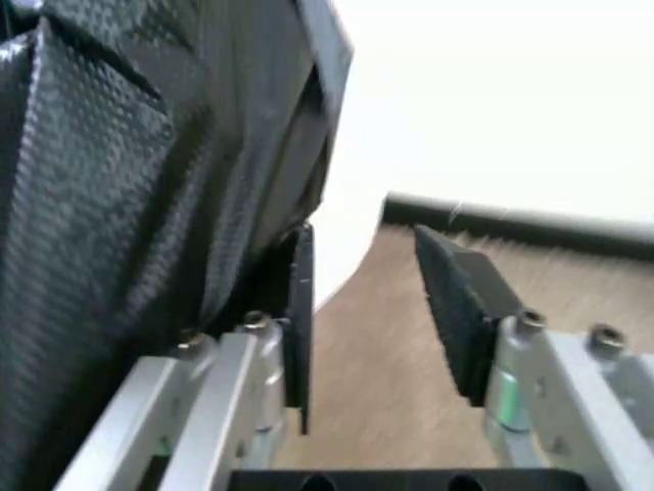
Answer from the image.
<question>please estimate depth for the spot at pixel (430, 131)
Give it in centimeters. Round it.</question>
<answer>48 cm</answer>
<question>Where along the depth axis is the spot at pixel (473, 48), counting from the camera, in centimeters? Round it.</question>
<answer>40 cm</answer>
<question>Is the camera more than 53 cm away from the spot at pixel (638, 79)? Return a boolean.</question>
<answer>False</answer>
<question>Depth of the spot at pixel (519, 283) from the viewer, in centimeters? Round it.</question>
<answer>50 cm</answer>
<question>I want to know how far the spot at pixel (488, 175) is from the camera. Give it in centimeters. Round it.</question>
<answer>49 cm</answer>
